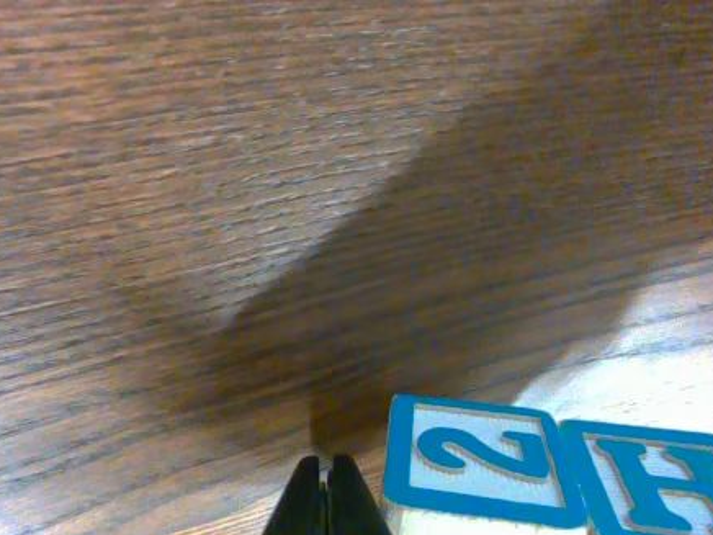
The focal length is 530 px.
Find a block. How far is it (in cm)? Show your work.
Location: (483, 501)
Opposite edges: (385, 489), (582, 507)
Apparent size = √((582 - 385)² + (507 - 489)²) = 198 px
Actual size ≈ 2.8 cm
Distance = focal length · actual size / apparent size = 530 · 2.8 / 198 = 7.5 cm
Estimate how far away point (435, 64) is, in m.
0.09
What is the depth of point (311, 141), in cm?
8.2
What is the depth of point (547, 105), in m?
0.10
